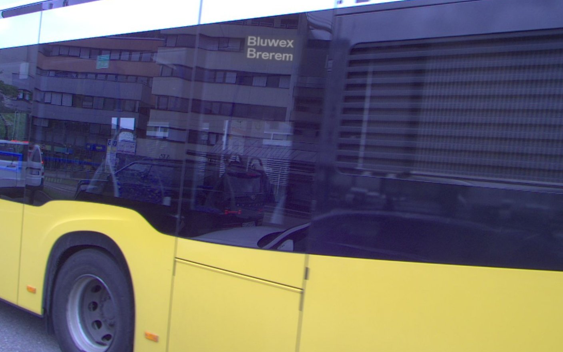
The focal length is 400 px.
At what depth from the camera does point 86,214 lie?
288cm

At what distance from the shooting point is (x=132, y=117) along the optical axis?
6.18 m

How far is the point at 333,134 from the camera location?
6.42 feet

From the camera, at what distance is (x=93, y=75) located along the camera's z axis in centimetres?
426

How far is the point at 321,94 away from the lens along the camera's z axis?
2.05 metres

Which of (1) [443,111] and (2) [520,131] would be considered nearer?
(2) [520,131]

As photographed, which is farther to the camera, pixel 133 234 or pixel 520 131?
pixel 133 234

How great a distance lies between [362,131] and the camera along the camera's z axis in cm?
211

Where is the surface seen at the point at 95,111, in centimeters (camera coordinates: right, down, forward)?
(-295, -98, 632)

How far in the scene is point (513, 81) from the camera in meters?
1.71

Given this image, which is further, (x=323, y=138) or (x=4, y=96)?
(x=4, y=96)

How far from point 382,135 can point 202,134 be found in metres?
1.11

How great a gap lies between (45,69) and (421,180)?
10.1ft

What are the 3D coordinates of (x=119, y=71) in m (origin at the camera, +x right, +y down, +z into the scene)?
(-1.62, -0.99, 4.00)

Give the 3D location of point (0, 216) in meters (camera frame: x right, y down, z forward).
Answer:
(-2.46, 0.34, 3.41)

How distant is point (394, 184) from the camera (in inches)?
79.7

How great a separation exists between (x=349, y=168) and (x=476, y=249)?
69 cm

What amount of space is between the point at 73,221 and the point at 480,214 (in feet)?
8.89

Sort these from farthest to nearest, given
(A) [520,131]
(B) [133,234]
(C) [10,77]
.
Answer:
(C) [10,77] → (B) [133,234] → (A) [520,131]

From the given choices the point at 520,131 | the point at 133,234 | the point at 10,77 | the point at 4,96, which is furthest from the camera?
the point at 4,96

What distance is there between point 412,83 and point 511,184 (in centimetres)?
64

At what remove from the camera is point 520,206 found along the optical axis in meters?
1.61

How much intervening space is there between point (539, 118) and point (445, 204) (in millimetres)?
500
